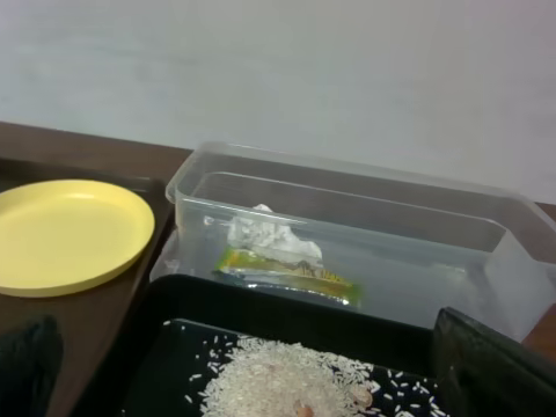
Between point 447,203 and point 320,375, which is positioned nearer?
point 320,375

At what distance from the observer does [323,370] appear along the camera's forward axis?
11.29 inches

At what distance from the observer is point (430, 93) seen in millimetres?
549

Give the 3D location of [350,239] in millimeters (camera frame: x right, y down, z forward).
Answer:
(68, 29, 368)

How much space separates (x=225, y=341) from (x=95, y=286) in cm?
12.6

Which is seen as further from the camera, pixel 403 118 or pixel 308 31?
pixel 403 118

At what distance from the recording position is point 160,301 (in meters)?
0.29

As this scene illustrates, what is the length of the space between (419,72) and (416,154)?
12.1 centimetres

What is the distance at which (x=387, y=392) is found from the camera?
281mm

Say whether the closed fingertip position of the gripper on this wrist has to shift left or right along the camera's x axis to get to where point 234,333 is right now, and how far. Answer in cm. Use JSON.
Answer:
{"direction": "left", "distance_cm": 2.5}

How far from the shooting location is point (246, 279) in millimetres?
335

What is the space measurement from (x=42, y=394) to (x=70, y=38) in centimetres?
59.5

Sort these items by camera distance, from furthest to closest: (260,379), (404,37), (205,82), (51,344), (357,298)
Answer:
1. (205,82)
2. (404,37)
3. (357,298)
4. (260,379)
5. (51,344)

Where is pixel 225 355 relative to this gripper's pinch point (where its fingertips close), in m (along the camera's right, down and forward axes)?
(-0.030, 0.077, 0.189)

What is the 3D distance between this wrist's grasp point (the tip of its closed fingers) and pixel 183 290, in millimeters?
208

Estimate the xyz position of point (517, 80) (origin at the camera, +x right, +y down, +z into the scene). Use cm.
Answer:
(31.9, -17.2, 53.7)

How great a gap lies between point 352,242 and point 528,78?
37.2 cm

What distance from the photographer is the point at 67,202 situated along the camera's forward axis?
40.4 centimetres

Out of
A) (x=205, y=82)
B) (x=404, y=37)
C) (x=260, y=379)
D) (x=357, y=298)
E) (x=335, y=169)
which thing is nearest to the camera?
(x=260, y=379)

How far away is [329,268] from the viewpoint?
0.36 metres

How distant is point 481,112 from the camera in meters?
0.56

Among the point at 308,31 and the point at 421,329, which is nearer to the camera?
the point at 421,329

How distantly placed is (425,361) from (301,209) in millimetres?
174

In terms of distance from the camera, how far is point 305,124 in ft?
1.90

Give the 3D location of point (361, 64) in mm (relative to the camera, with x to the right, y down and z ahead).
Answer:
(115, -200, 534)

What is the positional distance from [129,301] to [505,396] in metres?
0.27

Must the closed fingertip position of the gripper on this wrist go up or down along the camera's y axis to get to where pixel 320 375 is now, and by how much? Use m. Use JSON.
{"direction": "down", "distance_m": 0.089}
